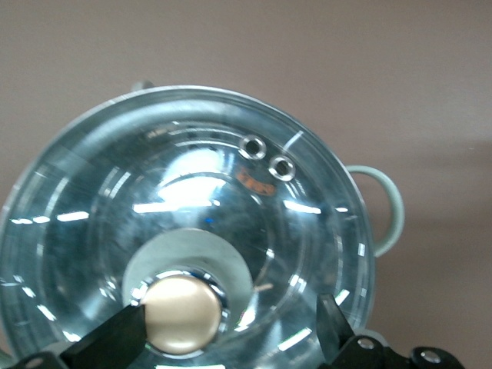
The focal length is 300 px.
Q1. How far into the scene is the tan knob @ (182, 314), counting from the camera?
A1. About 14.0 centimeters.

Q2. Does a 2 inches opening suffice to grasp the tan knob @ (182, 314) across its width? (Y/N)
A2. Y.

